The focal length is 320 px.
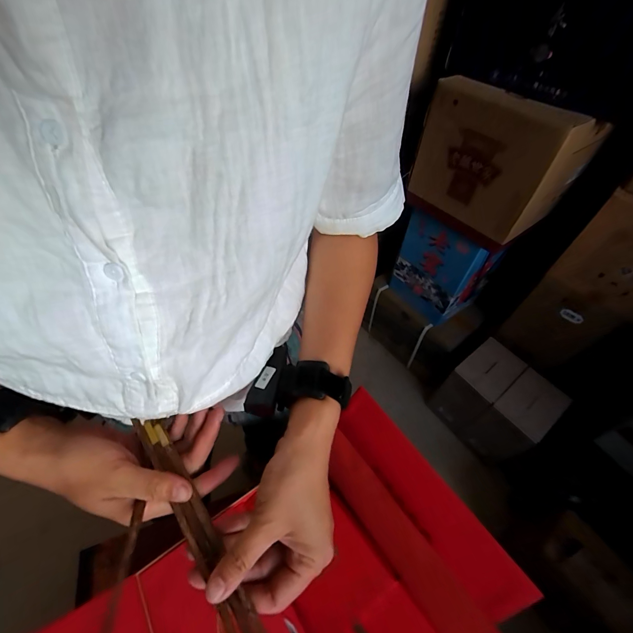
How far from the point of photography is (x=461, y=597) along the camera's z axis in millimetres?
322

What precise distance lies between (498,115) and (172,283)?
2.727 ft

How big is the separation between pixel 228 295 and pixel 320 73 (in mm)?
135

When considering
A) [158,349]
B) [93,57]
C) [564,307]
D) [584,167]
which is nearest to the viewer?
[93,57]

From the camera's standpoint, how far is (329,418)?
27.9 cm

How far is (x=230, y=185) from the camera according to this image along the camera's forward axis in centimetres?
17.5

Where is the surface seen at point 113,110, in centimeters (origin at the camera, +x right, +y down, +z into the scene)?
(-9.5, -9.6, 14.9)

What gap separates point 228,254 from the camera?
0.198m

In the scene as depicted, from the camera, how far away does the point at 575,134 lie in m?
0.605

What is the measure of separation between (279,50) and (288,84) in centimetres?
1.4

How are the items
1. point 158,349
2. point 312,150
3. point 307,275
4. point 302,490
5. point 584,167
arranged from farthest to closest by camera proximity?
point 584,167 → point 307,275 → point 302,490 → point 158,349 → point 312,150

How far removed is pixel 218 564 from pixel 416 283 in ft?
3.763

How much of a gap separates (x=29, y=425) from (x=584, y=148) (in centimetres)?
96.2

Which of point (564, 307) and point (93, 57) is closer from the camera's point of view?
point (93, 57)

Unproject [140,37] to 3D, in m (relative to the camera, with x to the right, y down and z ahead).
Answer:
(-0.077, -0.122, 0.140)

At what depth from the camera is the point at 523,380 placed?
44.19 inches

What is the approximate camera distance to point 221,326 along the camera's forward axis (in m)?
0.218

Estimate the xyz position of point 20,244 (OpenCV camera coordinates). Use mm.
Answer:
(-156, -38, 168)

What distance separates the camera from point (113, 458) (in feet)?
0.830

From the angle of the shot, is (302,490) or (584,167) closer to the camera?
(302,490)

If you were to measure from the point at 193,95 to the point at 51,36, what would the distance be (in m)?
0.055

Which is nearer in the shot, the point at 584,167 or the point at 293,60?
the point at 293,60

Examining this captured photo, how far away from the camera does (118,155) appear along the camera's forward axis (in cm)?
15.6
